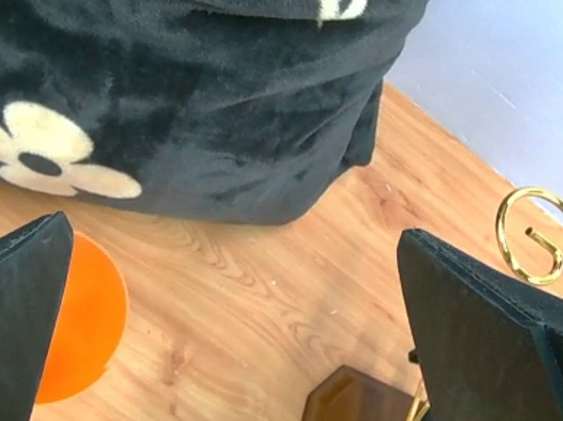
TCP approach distance the orange bowl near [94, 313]: 4 centimetres
required lateral move for the orange bowl: left
